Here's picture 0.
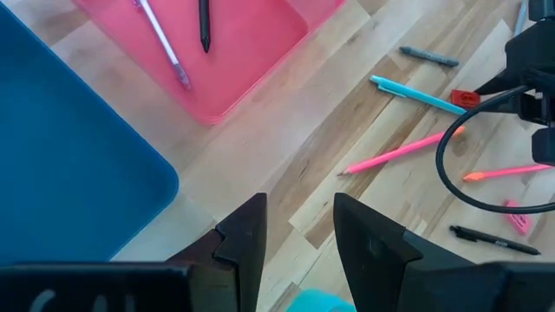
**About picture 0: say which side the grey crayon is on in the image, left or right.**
right

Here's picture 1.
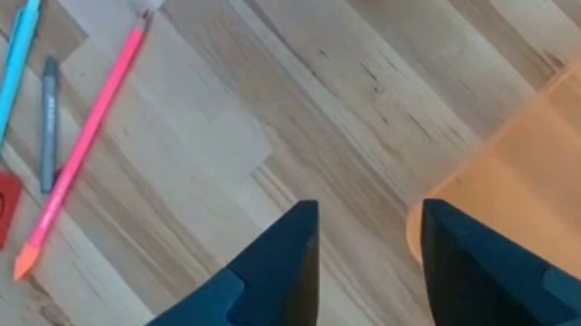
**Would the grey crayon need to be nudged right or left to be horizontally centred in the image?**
right

